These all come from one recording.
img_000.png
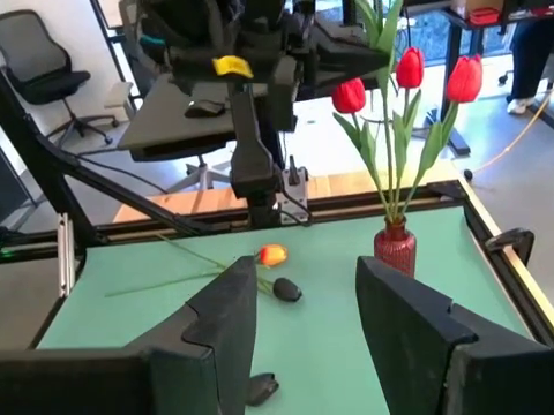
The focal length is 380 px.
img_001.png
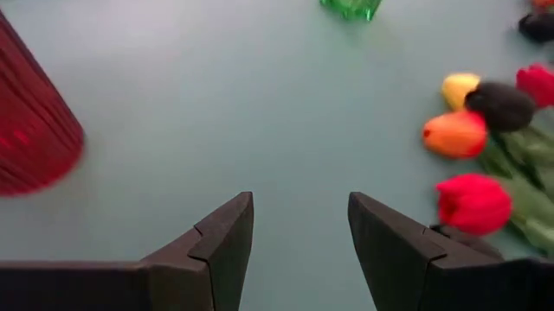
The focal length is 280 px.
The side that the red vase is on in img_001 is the left.
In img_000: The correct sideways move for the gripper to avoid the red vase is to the left.
